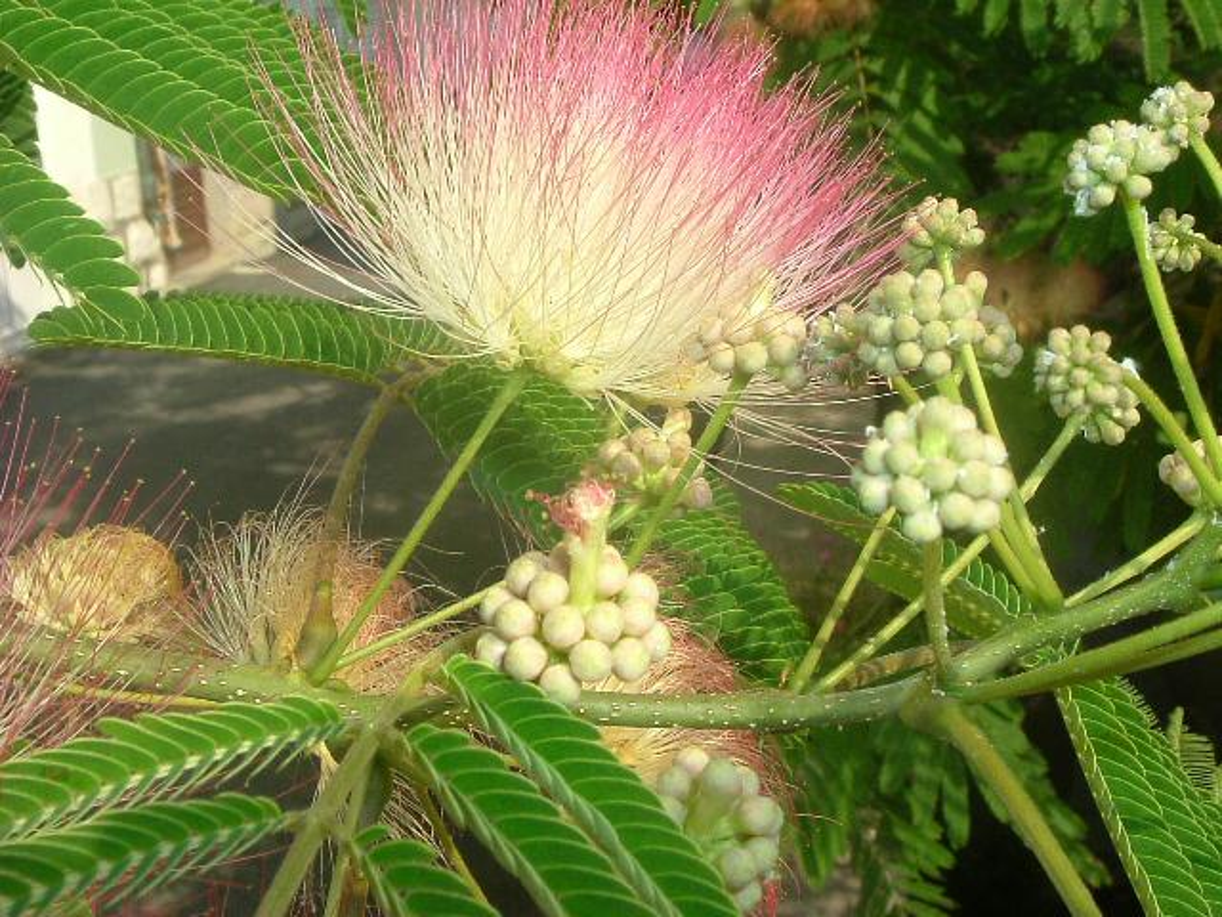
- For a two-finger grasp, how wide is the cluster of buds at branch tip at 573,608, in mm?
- 16 mm
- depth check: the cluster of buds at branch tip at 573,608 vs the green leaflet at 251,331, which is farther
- the green leaflet
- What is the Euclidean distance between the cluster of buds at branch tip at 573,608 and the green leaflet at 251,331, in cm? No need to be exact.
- 9 cm
